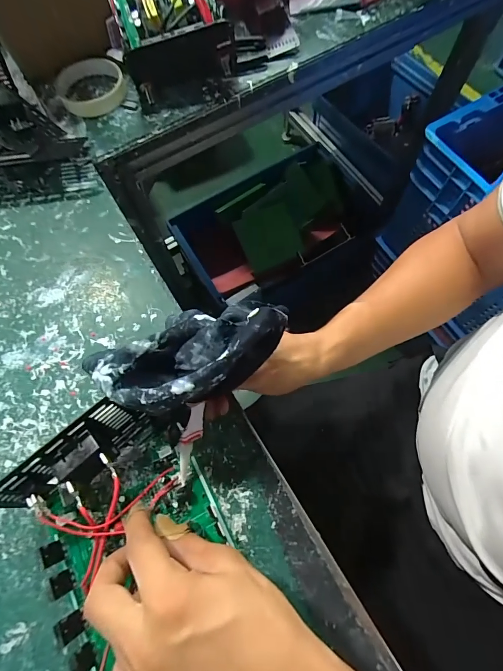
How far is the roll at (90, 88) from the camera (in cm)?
44.7
